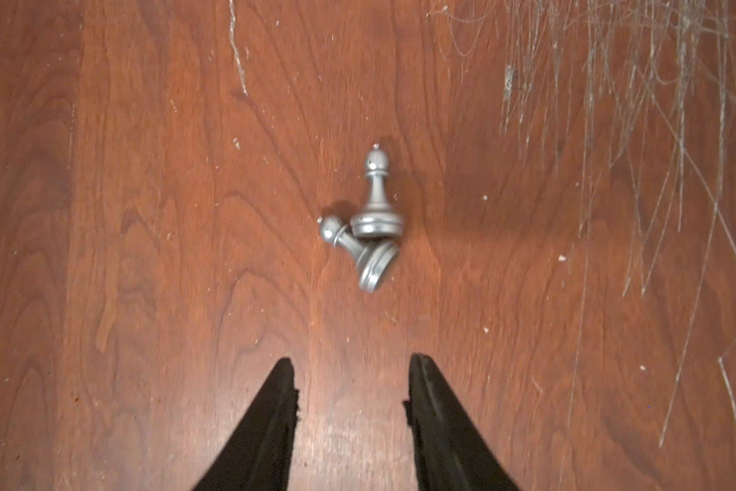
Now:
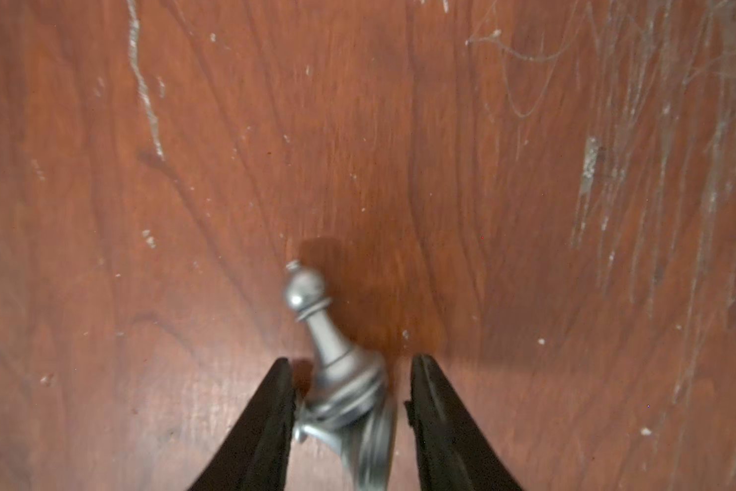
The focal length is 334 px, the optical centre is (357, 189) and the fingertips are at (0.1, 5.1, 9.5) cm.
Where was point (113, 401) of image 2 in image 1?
[210, 249]
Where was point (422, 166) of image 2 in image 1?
[402, 89]
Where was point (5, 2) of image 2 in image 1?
[161, 12]
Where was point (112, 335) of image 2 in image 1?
[211, 206]
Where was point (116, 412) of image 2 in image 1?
[212, 256]
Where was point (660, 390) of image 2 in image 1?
[569, 228]
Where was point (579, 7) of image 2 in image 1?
out of view
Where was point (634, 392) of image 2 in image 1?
[551, 230]
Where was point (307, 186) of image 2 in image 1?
[332, 106]
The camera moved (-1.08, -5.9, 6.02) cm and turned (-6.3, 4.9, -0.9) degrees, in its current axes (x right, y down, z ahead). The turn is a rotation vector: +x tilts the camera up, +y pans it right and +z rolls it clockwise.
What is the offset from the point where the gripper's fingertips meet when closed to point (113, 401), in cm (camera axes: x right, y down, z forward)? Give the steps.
Same point in image 1: (210, 249)
Lens distortion: small
Corrected for the turn = (210, 249) rotated by (6.3, -4.9, 0.9) degrees = (176, 211)
Shift in y = 211 - 401 = -190 px
Pixels from centre = 211 - 189 = 22 px
Depth = (focal length * move down - pixels from centre * move ahead) / shift = (334 * (-5.9) - 22 * 6.02) / (-190) = (-1970.6 - 132.44) / (-190) = -2103.04 / (-190) = 11.1 cm
Right of the camera ≈ -8.2 cm
Down from the camera ≈ 6.6 cm
Offset = (right, down, depth) - fingertips = (-8.2, 6.6, 11.1) - (0.1, 5.1, 9.5) = (-8.3, 1.5, 1.6) cm
If I closed now, would that point be between the fingertips? no
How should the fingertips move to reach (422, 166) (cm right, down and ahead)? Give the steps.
Same point in image 1: (402, 89)
Lens distortion: small, but non-square pixels can throw off triangulation
Depth by eye ≈ 10.5 cm
Right of the camera = (x - centre x) * depth / focal length = (422 - 357) * 10.5 / 334 = 2.0 cm
Down from the camera = (y - centre y) * depth / focal length = (166 - 189) * 10.5 / 334 = -0.7 cm
Offset = (right, down, depth) - fingertips = (2.0, -0.7, 10.5) - (0.1, 5.1, 9.5) = (1.9, -5.8, 1.0) cm
If I closed now, would that point be between the fingertips? no
